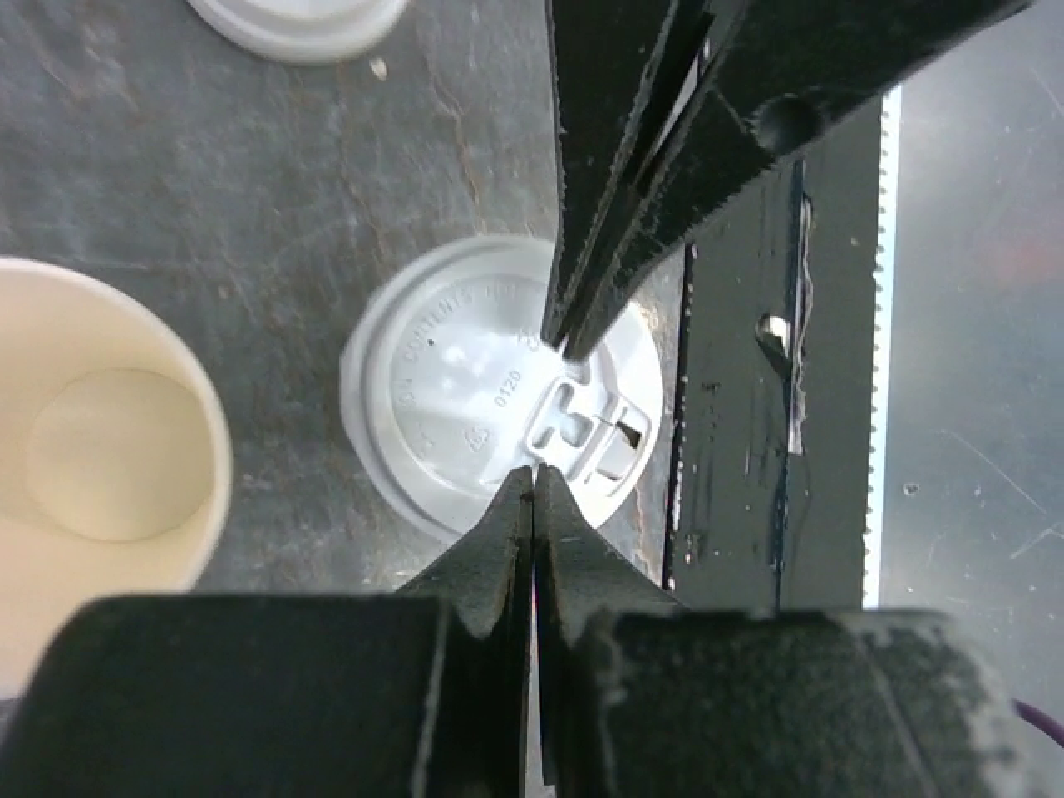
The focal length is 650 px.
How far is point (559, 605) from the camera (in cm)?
7.6
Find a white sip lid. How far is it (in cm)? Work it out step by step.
Location: (451, 401)
Opposite edges: (339, 404), (658, 366)
Size in the image = sqrt((658 - 339)^2 + (404 - 366)^2) = 321 px
Actual size: about 8.6 cm
Distance = focal length * actual size / size in the image = 650 * 8.6 / 321 = 17.4 cm
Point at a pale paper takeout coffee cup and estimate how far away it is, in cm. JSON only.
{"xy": [100, 467], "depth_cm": 22.4}
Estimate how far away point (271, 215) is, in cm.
25.2
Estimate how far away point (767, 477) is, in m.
0.32
